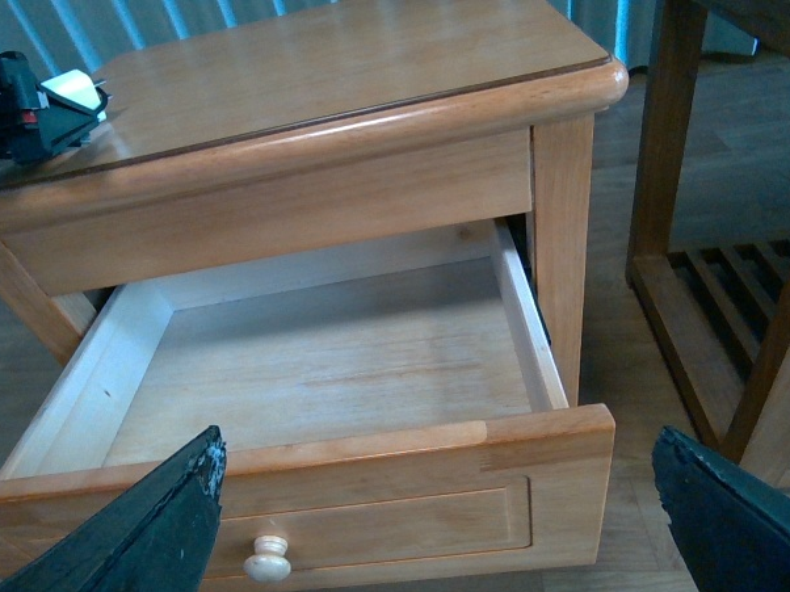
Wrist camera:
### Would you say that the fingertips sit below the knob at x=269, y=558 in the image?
No.

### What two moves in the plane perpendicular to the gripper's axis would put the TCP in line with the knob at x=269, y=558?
6.9 centimetres to the left, then 17.5 centimetres down.

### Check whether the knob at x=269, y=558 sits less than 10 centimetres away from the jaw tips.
No.

